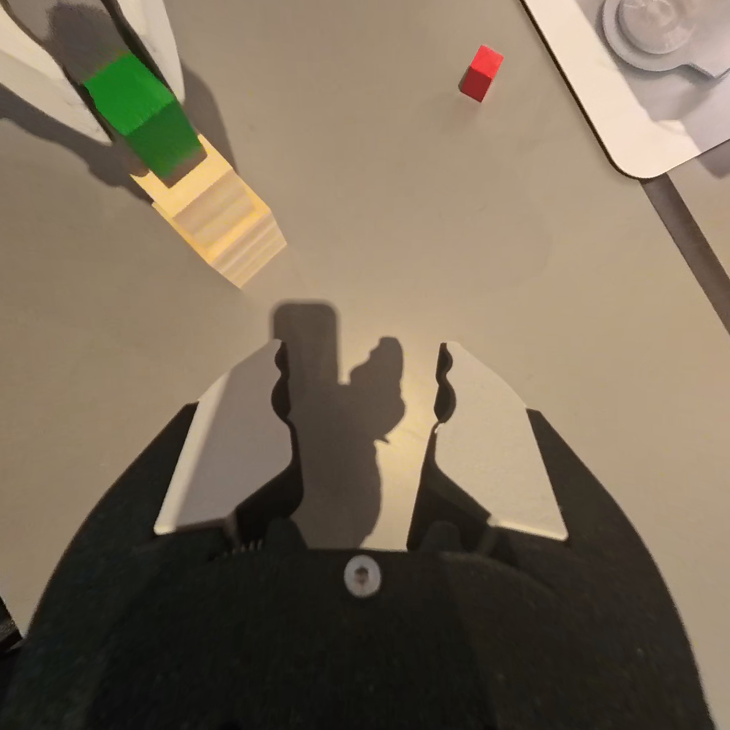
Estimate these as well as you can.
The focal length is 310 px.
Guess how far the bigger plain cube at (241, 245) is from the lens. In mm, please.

193

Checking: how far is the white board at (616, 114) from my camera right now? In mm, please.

249

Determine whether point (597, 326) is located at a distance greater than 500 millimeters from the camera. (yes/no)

no

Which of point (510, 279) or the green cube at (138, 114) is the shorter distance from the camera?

green cube at (138, 114)

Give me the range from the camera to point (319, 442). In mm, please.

232

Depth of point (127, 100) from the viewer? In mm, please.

114

